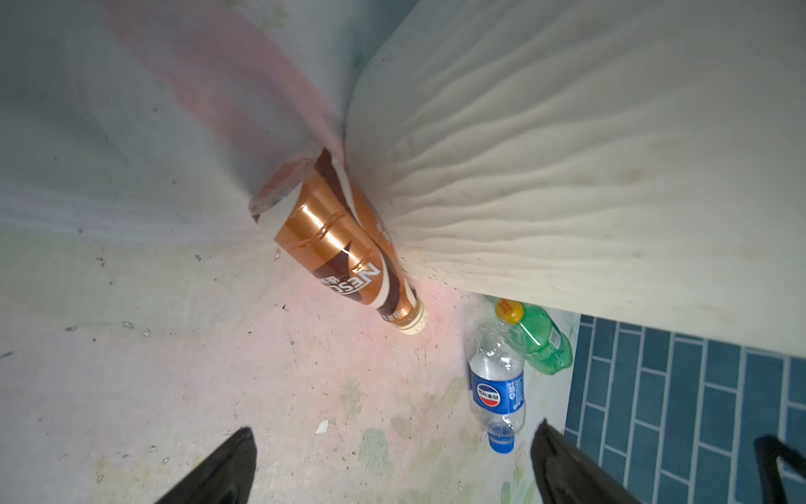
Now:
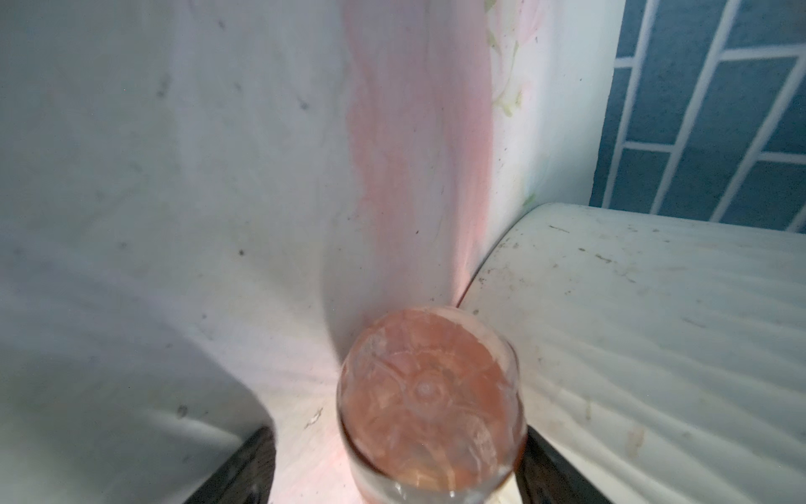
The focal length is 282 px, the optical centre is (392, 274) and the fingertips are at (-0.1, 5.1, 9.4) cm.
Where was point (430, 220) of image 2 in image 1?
[268, 119]
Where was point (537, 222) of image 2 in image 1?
[371, 67]
